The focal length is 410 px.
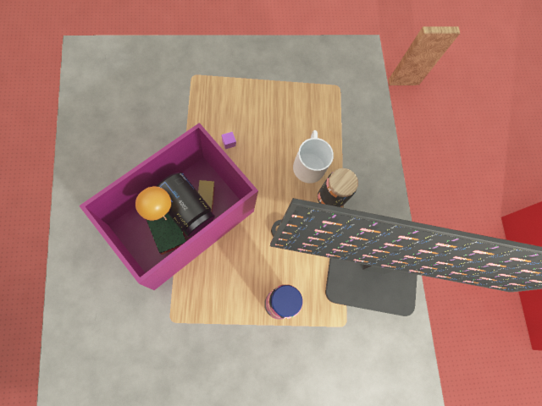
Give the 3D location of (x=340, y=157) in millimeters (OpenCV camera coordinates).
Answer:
(183, -120, 1093)

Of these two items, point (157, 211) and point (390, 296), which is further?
point (390, 296)

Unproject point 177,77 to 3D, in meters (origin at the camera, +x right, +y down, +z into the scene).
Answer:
(-0.253, -0.340, 1.115)

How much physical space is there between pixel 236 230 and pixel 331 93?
469mm

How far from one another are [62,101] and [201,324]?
672 millimetres

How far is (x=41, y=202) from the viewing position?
190.6cm

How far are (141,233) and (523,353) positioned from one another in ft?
6.123

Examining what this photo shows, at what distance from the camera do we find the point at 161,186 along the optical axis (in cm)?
89.2

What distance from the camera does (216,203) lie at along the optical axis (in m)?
1.023

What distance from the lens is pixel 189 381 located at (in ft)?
2.977

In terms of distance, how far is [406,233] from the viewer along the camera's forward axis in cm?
60.1

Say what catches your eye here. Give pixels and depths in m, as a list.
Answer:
- cube (229, 140): 1.045 m
- jar (338, 188): 0.928 m

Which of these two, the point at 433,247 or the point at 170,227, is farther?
the point at 170,227

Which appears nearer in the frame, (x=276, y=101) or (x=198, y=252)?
(x=198, y=252)

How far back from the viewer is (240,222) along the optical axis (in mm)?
1011

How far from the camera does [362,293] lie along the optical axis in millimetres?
988

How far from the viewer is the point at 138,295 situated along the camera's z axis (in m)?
0.948

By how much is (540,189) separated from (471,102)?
1.917 feet
